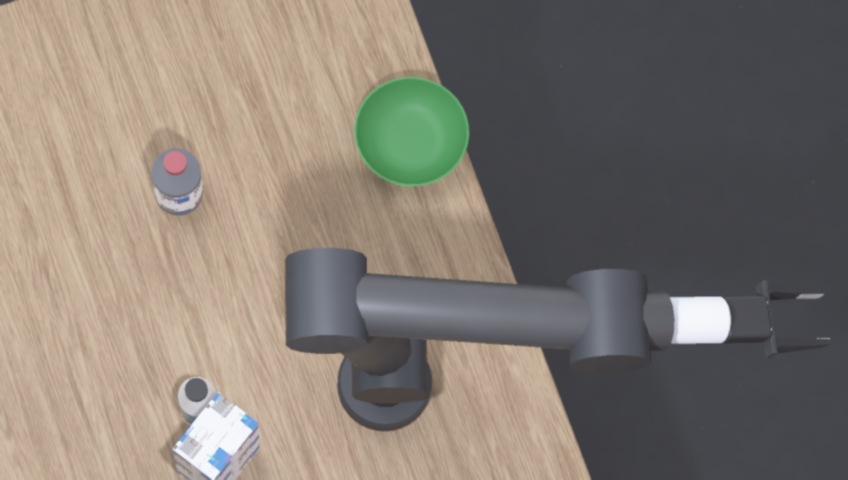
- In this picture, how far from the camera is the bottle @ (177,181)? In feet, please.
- Around 11.5 feet
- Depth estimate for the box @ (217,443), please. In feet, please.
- Around 11.0 feet
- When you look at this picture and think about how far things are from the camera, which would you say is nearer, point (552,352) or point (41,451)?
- Point (41,451)
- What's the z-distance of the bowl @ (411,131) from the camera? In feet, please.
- Around 12.0 feet
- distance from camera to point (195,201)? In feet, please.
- Around 11.7 feet
